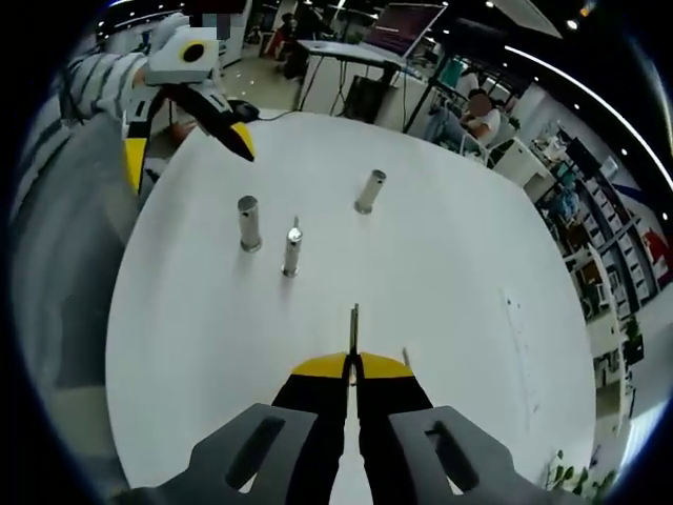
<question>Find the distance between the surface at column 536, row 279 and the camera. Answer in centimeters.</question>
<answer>39.7</answer>
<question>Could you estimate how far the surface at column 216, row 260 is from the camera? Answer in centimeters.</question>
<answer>21.3</answer>
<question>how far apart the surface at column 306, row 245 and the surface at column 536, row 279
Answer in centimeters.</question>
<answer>53.5</answer>
